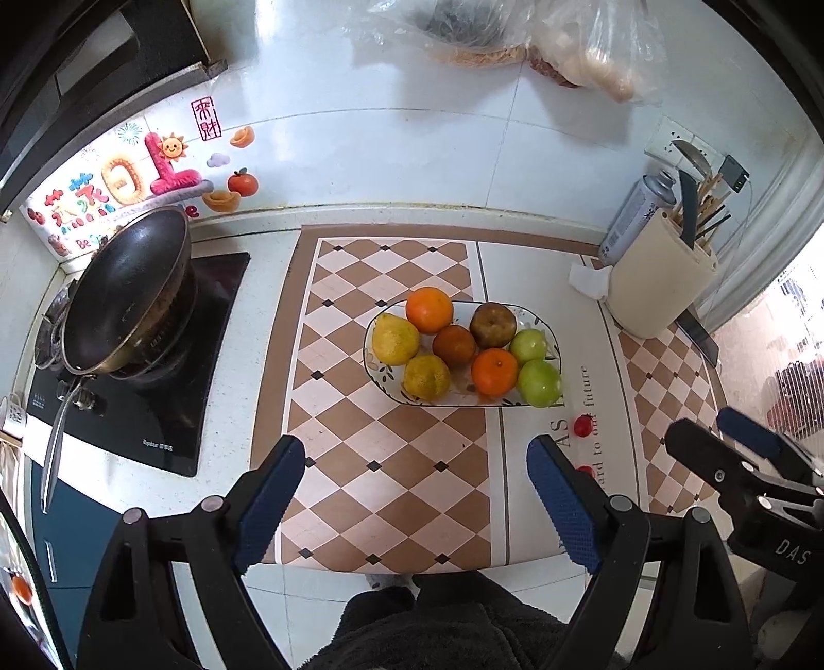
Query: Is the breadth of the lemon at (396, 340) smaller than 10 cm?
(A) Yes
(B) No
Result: (A)
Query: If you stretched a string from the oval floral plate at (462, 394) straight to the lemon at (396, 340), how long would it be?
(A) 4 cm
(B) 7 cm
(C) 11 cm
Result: (C)
